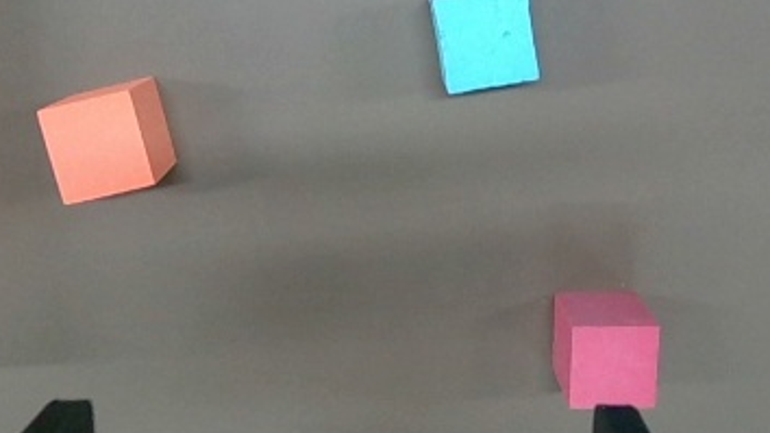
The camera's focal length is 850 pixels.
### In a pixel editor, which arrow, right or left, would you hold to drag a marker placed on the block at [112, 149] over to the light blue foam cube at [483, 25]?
right

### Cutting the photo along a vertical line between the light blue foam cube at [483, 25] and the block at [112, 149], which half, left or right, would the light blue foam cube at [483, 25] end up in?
right

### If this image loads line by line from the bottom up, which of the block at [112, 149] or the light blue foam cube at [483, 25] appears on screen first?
the block

